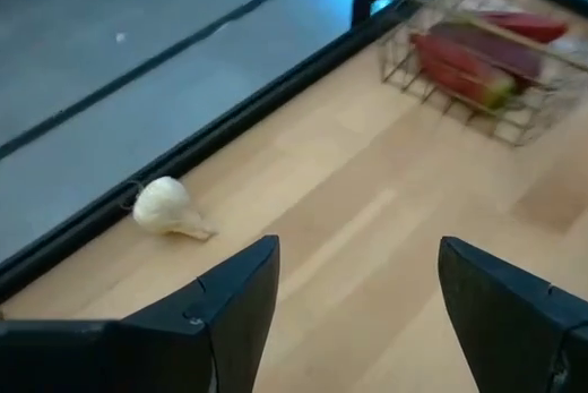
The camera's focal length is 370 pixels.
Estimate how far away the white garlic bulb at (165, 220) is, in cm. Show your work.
True size: about 4.3 cm
Edges: (149, 232), (192, 201)
Size in pixels = sqrt((192 - 149)^2 + (232 - 201)^2) = 53 px
Distance = focal length * true size / size in pixels = 370 * 4.3 / 53 = 30.0 cm
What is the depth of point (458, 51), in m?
0.385
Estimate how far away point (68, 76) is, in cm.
159.8
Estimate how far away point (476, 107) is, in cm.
37.3
